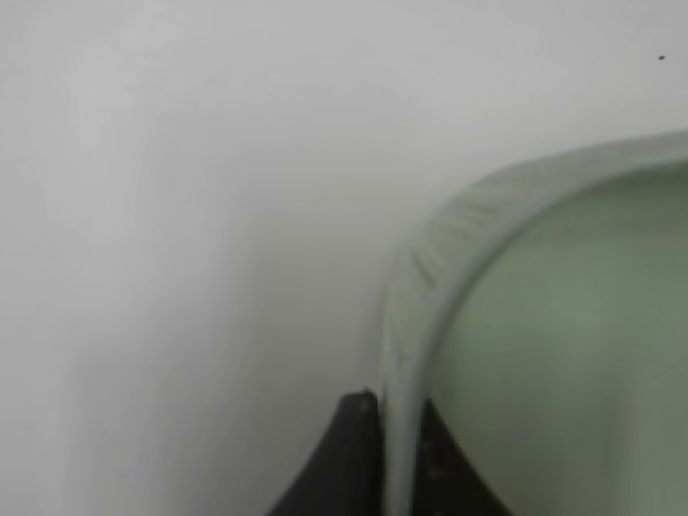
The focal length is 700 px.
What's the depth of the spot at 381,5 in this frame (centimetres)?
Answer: I'd say 19.3 centimetres.
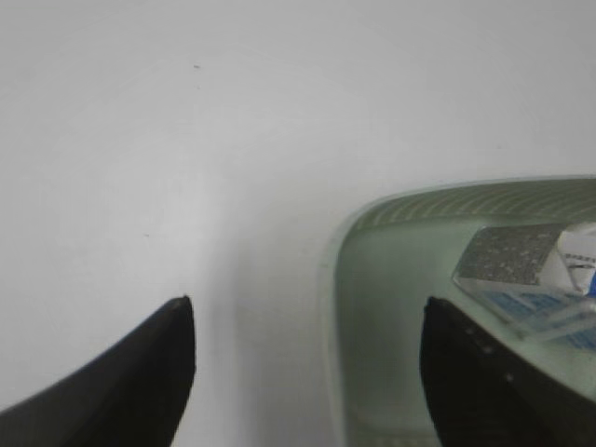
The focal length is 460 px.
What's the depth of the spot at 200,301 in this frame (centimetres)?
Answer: I'd say 25.1 centimetres.
